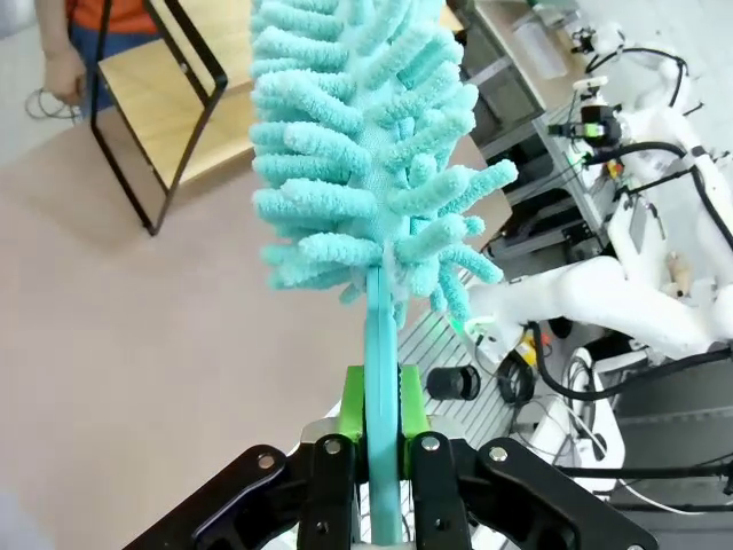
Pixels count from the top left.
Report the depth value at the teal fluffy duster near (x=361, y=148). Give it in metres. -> 0.115 metres
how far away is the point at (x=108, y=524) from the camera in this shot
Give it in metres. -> 0.411 metres
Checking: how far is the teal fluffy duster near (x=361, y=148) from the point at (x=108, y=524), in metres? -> 0.581 metres
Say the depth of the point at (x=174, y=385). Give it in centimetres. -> 51.7 centimetres
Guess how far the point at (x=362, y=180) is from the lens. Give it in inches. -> 4.6 inches
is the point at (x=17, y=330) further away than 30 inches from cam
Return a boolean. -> false
